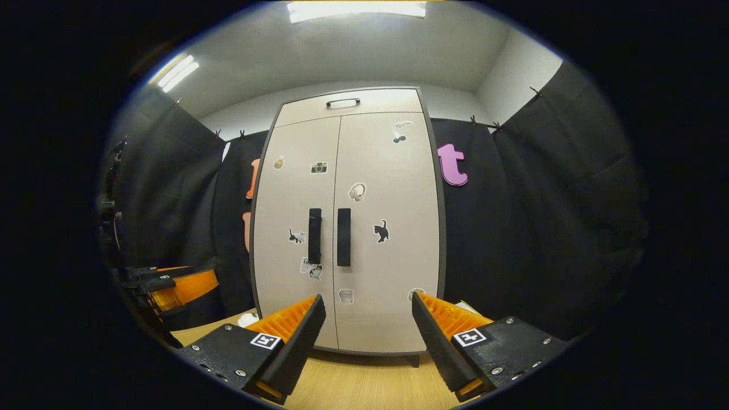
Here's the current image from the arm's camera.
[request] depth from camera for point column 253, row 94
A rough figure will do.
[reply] Point column 253, row 94 appears at a camera distance of 1.49 m.
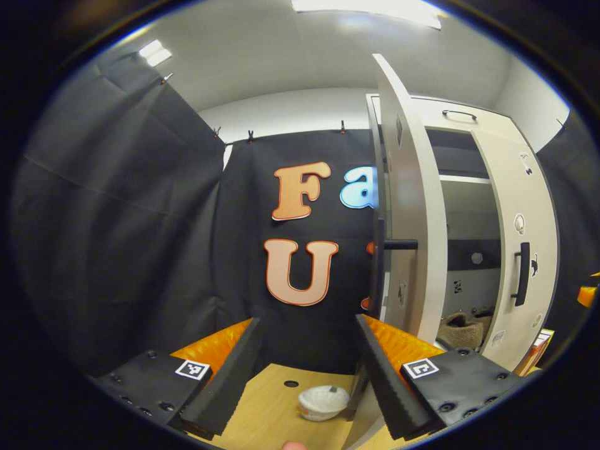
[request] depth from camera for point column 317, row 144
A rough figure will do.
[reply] Point column 317, row 144 appears at a camera distance of 1.01 m.
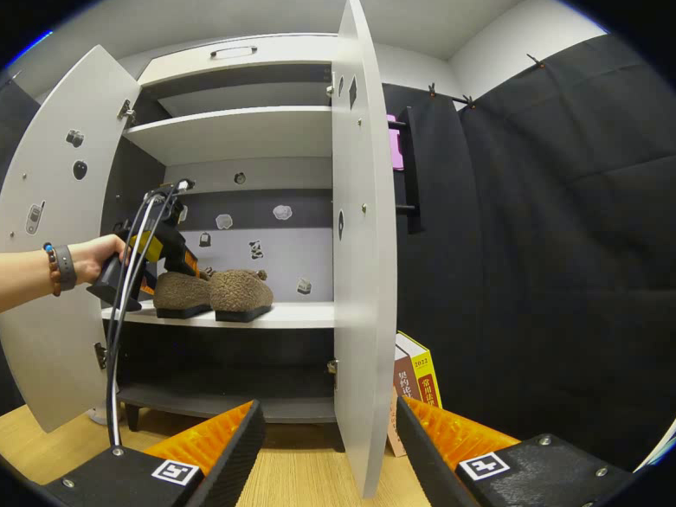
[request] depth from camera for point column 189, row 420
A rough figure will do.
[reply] Point column 189, row 420 appears at a camera distance of 0.46 m.
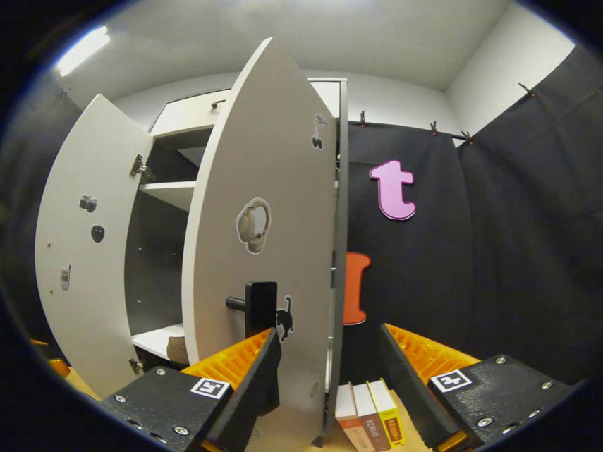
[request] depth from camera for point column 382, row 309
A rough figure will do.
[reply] Point column 382, row 309 appears at a camera distance of 0.74 m.
